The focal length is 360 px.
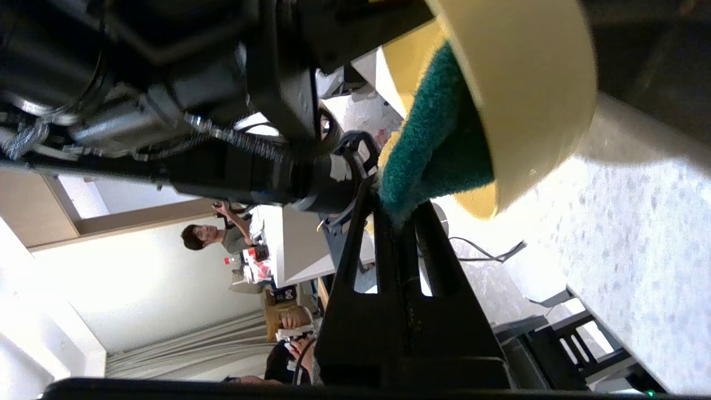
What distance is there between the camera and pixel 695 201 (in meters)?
0.151

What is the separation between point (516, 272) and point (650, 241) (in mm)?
987

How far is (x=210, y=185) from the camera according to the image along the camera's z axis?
35.7 cm

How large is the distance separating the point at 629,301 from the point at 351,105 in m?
2.323

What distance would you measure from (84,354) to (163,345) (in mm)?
745

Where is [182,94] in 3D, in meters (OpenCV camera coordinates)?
(-0.074, -0.045, 0.153)

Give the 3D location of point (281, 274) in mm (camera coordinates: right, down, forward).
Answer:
(-338, 337, 1619)

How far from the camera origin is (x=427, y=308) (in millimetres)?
82

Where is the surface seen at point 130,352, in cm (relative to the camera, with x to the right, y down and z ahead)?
(-256.8, 174.2, 403.2)

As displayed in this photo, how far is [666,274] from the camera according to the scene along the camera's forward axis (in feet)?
0.554

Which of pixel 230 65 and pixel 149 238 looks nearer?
pixel 230 65

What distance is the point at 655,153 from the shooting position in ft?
0.522

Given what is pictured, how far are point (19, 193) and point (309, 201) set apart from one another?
331.7 centimetres

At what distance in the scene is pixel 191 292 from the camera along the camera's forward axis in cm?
397.4

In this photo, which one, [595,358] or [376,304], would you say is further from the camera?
[595,358]

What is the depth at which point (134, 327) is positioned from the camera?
389.5cm

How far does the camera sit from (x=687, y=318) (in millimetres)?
166

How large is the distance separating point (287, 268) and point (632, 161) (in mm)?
1553

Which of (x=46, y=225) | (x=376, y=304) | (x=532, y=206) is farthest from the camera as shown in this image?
(x=46, y=225)

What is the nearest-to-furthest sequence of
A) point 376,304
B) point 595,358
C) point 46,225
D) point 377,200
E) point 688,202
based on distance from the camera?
point 376,304, point 377,200, point 688,202, point 595,358, point 46,225

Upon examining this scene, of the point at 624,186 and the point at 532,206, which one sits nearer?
the point at 624,186

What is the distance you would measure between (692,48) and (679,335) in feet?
0.828

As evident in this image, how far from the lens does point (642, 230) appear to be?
174 mm
